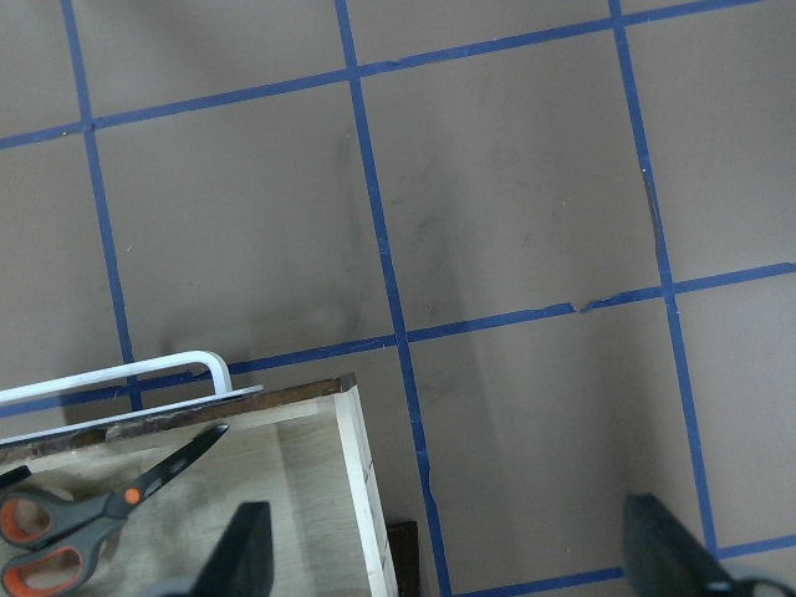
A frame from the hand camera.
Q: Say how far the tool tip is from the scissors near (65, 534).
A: approximately 308 mm
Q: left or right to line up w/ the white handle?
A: left
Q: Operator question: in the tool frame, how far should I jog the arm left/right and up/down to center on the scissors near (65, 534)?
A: 221 mm to the left, 105 mm down
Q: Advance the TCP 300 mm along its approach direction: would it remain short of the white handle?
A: no
